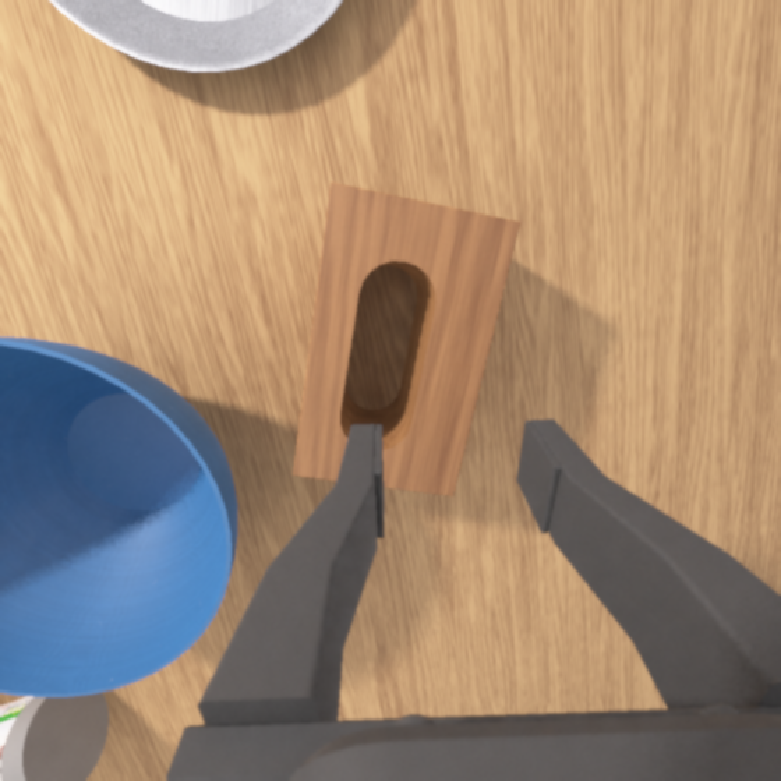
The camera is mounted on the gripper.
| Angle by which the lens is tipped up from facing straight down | 16 deg |
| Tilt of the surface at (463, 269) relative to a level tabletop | 0 deg |
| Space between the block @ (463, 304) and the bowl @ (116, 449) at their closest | 2.8 centimeters |
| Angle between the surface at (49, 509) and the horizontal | 53 deg |
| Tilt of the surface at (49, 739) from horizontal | 90 deg |
